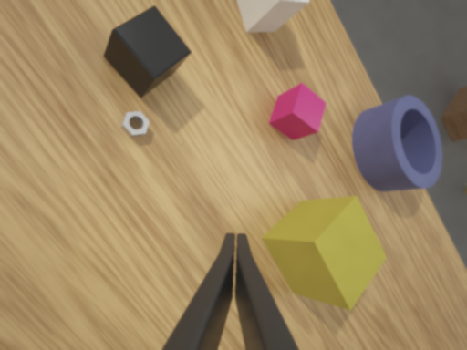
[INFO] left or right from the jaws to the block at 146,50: Left
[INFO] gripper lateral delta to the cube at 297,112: Right: 0.05 m
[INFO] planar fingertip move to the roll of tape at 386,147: Right: 0.16 m, then up: 0.03 m
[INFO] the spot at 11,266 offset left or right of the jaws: Left: 0.13 m
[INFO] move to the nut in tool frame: Left: 0.07 m, then up: 0.06 m, then forward: 0.08 m
